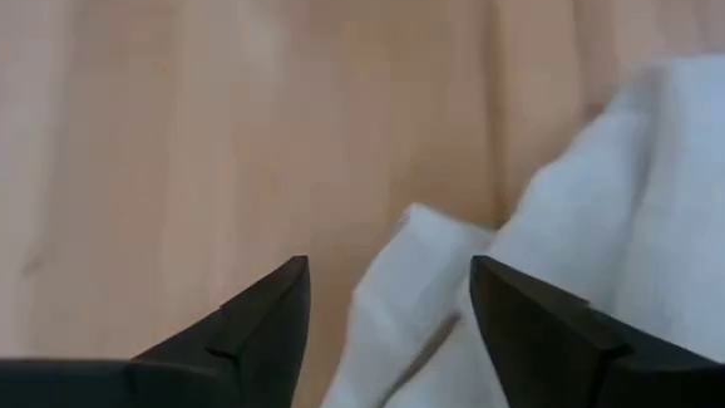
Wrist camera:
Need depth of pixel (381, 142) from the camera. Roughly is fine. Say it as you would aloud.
One hundred eighty-three millimetres.
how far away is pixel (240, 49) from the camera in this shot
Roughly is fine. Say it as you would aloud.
One hundred eighty-two millimetres.
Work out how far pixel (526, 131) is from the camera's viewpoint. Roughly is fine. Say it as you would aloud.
One hundred ninety-four millimetres.
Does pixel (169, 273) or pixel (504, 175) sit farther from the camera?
Pixel (504, 175).
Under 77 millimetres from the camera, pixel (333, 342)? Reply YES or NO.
NO.
